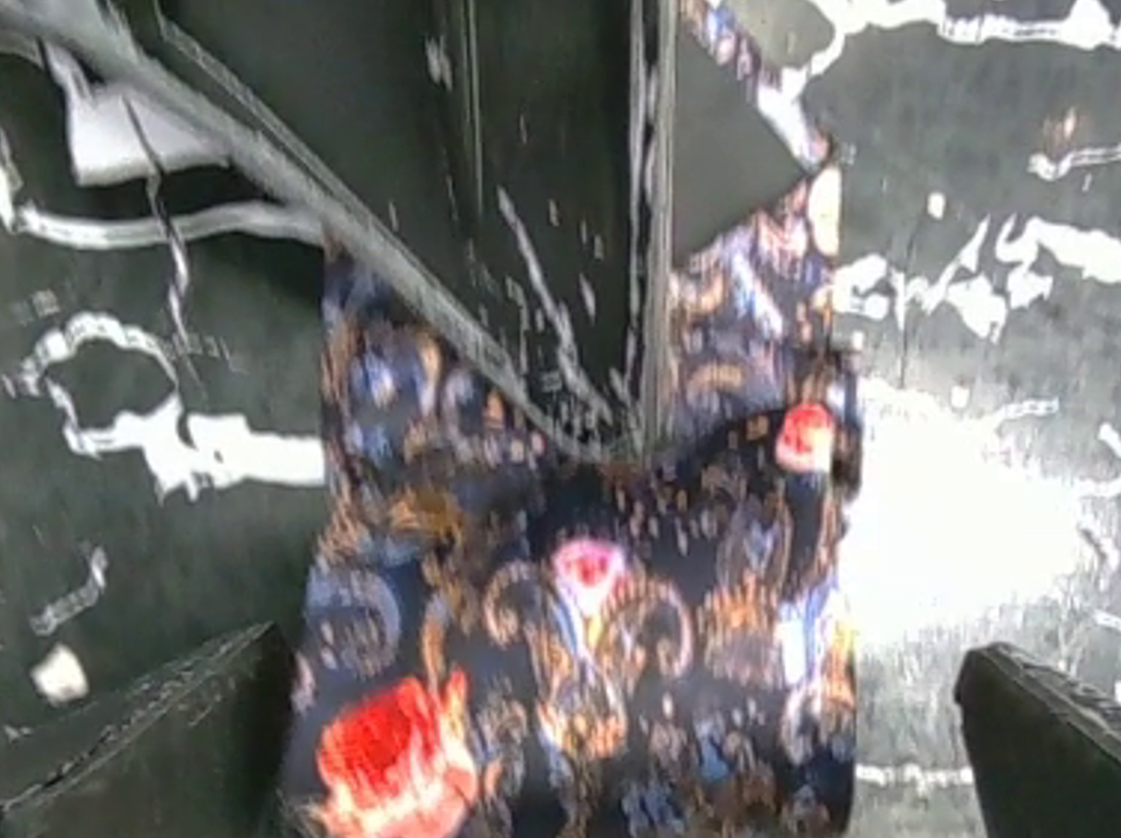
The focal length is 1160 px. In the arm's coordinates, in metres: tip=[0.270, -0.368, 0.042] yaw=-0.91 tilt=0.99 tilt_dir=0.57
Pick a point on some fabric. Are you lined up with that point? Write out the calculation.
Fabric: pixel (572, 661)
Spot straight below the gripper: (631, 672)
Offset right in the image ≈ -0.009 m
Offset up in the image ≈ 0.001 m
Image right, in the arm's axes = (cos(yaw), sin(yaw)) = (cos(-0.91), sin(-0.91)) = (0.614, -0.790)
Image up, in the arm's axes = (-sin(yaw), cos(yaw)) = (0.790, 0.614)
Move = offset right · image right + offset up · image up = -0.009 · (0.614, -0.790) + 0.001 · (0.790, 0.614) = (-0.005, 0.008) m
Goal = tip + move = (0.270, -0.368) + (-0.005, 0.008) = (0.265, -0.360) m
Distance to move = √((-0.005)² + 0.008²) = 0.009 m
Lined up (within 0.02 m)? 0.009 < 0.02, so yes
